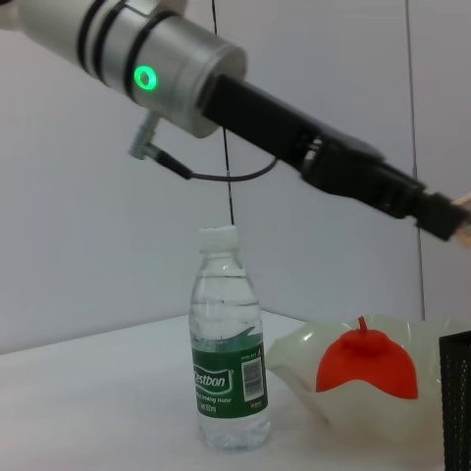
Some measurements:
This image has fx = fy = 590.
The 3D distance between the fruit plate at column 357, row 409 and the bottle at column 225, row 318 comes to 11.9 cm.
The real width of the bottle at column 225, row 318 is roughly 5.6 cm.
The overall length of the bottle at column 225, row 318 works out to 17.6 cm.
